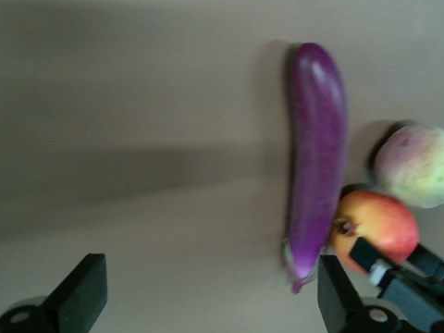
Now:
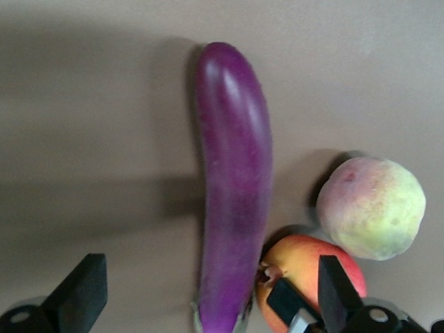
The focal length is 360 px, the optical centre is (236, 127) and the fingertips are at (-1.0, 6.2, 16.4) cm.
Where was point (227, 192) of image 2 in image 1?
[315, 153]
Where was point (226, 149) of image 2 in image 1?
[315, 122]
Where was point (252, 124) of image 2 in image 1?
[336, 102]
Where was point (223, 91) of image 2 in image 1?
[314, 79]
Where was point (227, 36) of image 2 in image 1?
[310, 35]
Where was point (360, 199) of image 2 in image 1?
[411, 160]
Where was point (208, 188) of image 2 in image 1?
[300, 150]
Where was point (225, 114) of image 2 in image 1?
[315, 96]
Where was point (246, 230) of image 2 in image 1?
[330, 182]
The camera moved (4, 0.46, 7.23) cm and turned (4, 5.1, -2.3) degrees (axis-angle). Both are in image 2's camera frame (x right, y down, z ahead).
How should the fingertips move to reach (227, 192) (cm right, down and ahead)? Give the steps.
Same point in image 1: (315, 153)
Lens distortion: small
Corrected for the turn = (315, 153) rotated by (-4, -5.1, 2.3) degrees = (281, 180)
Disparity in x = 281 - 227 = 54 px
Pixels from centre = 281 - 236 = 45 px
Depth = (focal length · move right - pixels from centre · move ahead) / disparity = (360 · 4 - 45 · 7.23) / 54 = (1440 - 325.35) / 54 = 1114.65 / 54 = 20.6 cm
Right of the camera = (x - centre x) · depth / focal length = (227 - 236) · 20.6 / 360 = -0.5 cm
Down from the camera = (y - centre y) · depth / focal length = (192 - 127) · 20.6 / 360 = 3.7 cm
Offset = (right, down, depth) - fingertips = (-0.5, 3.7, 20.6) - (-1.0, 6.2, 16.4) = (0.5, -2.5, 4.2) cm
Would the fingertips close on that exact spot? no
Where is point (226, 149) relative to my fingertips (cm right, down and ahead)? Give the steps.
Same point in image 1: (315, 122)
Lens distortion: small
Corrected for the turn = (315, 122) rotated by (-4, -5.1, 2.3) degrees = (282, 150)
Disparity in x = 282 - 226 = 56 px
Pixels from centre = 282 - 236 = 46 px
Depth = (focal length · move right - pixels from centre · move ahead) / disparity = (360 · 4 - 46 · 7.23) / 56 = (1440 - 332.58) / 56 = 1107.42 / 56 = 19.8 cm
Right of the camera = (x - centre x) · depth / focal length = (226 - 236) · 19.8 / 360 = -0.6 cm
Down from the camera = (y - centre y) · depth / focal length = (149 - 127) · 19.8 / 360 = 1.2 cm
Offset = (right, down, depth) - fingertips = (-0.6, 1.2, 19.8) - (-1.0, 6.2, 16.4) = (0.4, -5.0, 3.4) cm
Would the fingertips close on that exact spot? no
